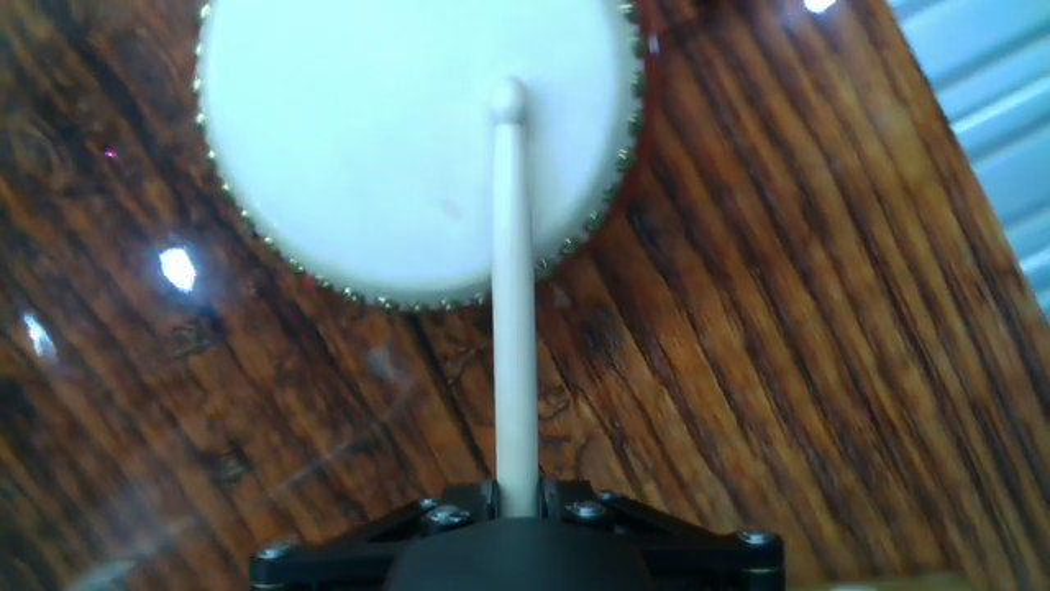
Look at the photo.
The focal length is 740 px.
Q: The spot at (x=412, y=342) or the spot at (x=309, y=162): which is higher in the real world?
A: the spot at (x=309, y=162)
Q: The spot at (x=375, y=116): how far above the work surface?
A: 0.115 m
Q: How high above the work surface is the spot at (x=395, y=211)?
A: 0.115 m
